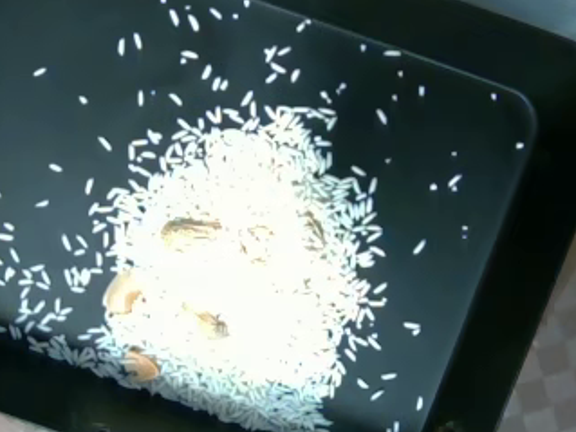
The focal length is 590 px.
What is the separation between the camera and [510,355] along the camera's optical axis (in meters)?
0.213

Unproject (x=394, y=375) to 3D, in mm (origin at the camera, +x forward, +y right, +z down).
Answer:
(242, 44, 66)

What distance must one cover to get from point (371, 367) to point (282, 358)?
0.037 metres

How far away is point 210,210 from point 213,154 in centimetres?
2.2

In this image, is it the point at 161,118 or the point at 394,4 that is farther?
the point at 161,118

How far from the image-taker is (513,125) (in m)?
0.238

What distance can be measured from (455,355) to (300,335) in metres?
0.064

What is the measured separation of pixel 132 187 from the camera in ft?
0.776

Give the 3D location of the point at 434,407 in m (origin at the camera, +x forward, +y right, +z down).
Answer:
(0.242, 0.061, 0.080)

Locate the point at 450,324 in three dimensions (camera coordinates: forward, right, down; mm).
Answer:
(241, 67, 45)

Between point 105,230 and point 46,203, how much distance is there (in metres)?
0.027

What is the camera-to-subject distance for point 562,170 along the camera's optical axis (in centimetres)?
22.0

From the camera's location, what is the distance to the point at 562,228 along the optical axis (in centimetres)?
20.9

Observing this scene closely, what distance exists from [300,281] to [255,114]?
69 millimetres

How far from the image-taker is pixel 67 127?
236 millimetres

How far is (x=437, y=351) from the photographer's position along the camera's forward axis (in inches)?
9.52

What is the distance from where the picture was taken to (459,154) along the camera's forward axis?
0.780 feet

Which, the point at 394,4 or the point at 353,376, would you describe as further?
the point at 353,376

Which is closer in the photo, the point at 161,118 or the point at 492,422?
the point at 492,422

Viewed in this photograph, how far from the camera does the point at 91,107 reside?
0.236 m

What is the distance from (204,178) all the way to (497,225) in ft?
0.392
